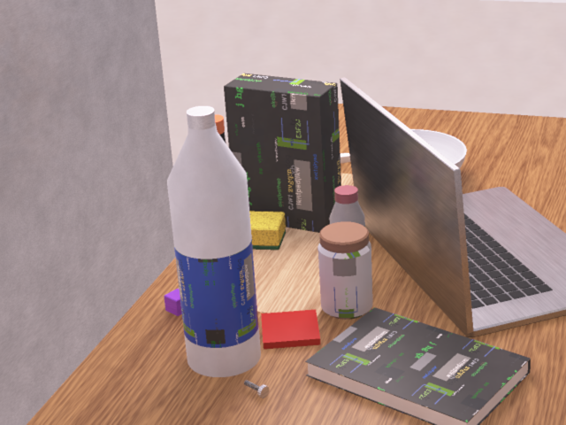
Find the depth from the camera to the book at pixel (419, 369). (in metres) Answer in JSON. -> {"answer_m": 1.24}
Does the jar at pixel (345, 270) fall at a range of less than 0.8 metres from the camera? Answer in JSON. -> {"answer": false}
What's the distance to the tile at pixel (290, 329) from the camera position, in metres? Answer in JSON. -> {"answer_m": 1.35}
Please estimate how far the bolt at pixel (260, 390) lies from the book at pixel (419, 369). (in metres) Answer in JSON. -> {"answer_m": 0.18}
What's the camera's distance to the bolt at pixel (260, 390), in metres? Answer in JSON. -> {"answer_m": 1.23}
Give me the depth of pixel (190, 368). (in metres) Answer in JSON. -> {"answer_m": 1.30}
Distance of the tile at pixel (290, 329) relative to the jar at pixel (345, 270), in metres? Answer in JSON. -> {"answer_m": 0.10}
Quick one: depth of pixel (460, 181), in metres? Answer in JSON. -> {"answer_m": 1.23}
